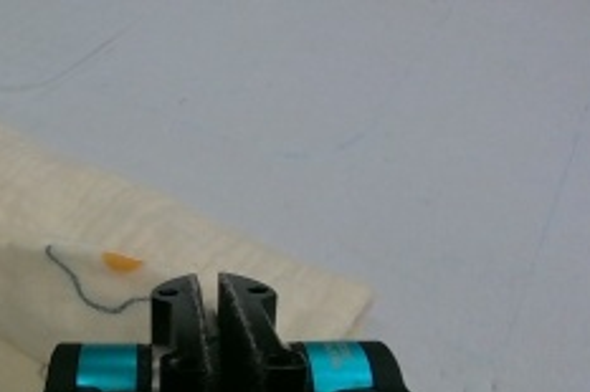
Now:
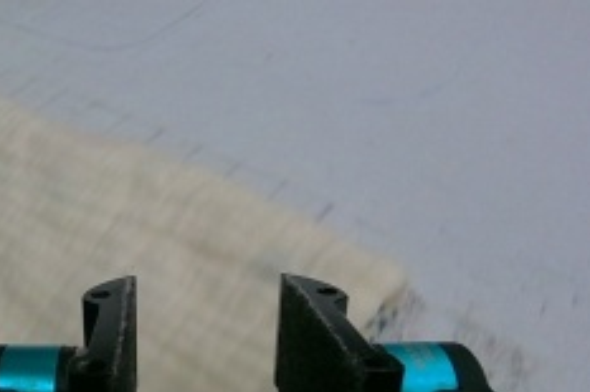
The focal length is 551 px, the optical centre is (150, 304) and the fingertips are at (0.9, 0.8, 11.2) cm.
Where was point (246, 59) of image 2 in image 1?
[163, 102]
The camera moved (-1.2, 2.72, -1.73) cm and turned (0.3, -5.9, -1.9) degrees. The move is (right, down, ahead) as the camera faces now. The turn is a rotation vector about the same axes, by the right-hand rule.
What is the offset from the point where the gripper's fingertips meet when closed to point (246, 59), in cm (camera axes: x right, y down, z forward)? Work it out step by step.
In image 1: (163, 102)
Lens distortion: small
Without the rotation = (163, 102) rotated by (-0.3, 5.9, 1.9) degrees = (227, 105)
Shift in y = 105 − 59 = 46 px
Pixels from centre = 105 − 304 = -199 px
Depth = (focal length × move down − pixels from centre × move ahead) ÷ shift = (551 × 2.72 − (-199) × (-1.73)) ÷ 46 = (1498.72 − 344.27) ÷ 46 = 1154.45 ÷ 46 = 25.1 cm
Right of the camera = (x − centre x) × depth ÷ focal length = (246 − 150) × 25.1 ÷ 551 = 4.4 cm
Down from the camera = (y − centre y) × depth ÷ focal length = (59 − 304) × 25.1 ÷ 551 = -11.2 cm
From the fingertips = (right, down, depth) − fingertips = (4.4, -11.2, 25.1) − (0.9, 0.8, 11.2) = (3.5, -12.0, 13.9) cm
Would the fingertips close on that exact spot? no
